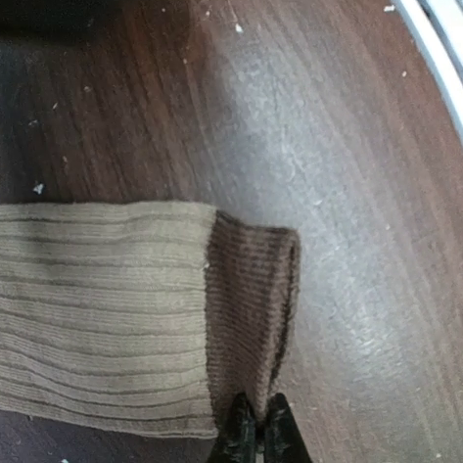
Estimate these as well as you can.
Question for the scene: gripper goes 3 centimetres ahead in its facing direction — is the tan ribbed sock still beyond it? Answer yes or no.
no
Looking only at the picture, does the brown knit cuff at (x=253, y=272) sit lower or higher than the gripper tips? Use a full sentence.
In the picture, the brown knit cuff at (x=253, y=272) appears higher than the gripper tips.
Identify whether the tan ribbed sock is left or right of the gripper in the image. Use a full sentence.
Compared with the jaws, the tan ribbed sock is off to the left.
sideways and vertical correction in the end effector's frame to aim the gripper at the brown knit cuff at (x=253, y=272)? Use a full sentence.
Aligning the claw with the brown knit cuff at (x=253, y=272) in the end effector's frame takes 0.2 centimetres to the left and 4.2 centimetres up.
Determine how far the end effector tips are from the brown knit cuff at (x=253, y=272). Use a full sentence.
The gap from the gripper tips to the brown knit cuff at (x=253, y=272) is around 4.4 centimetres.
